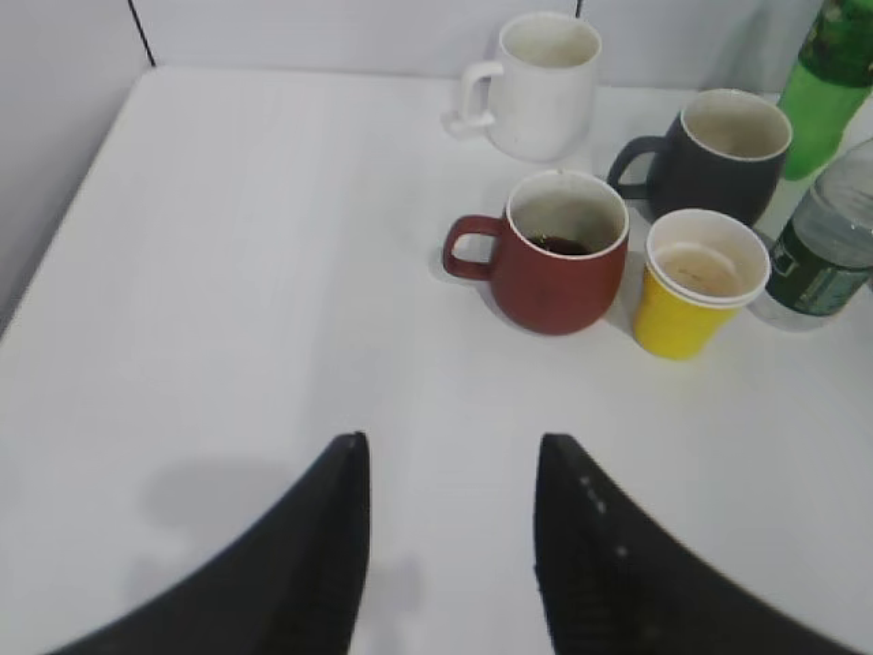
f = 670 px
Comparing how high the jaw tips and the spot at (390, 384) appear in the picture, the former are lower.
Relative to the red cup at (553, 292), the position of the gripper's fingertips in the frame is lower.
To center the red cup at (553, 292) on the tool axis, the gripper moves 6.9 cm right and 7.2 cm down.
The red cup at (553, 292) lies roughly 31.2 cm from the fingertips.
